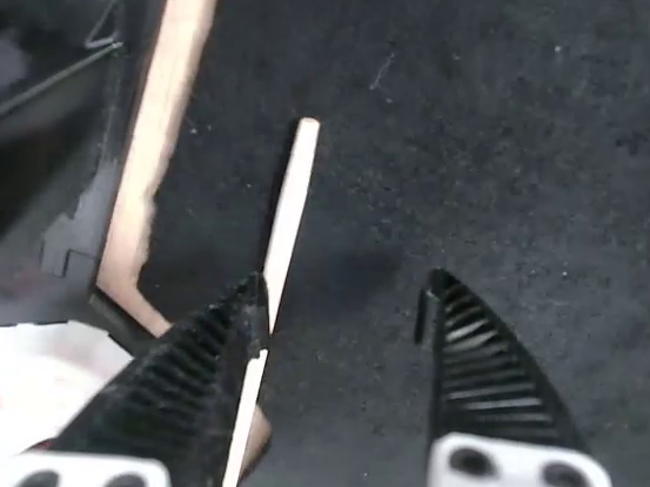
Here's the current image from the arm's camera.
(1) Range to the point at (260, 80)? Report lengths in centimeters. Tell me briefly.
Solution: The distance from the camera to the point at (260, 80) is 10.8 centimetres.
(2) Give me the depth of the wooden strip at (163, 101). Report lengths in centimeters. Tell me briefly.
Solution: The distance from the camera to the wooden strip at (163, 101) is 11.0 centimetres.
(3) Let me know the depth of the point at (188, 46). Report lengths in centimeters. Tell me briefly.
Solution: The depth of the point at (188, 46) is 10.5 centimetres.
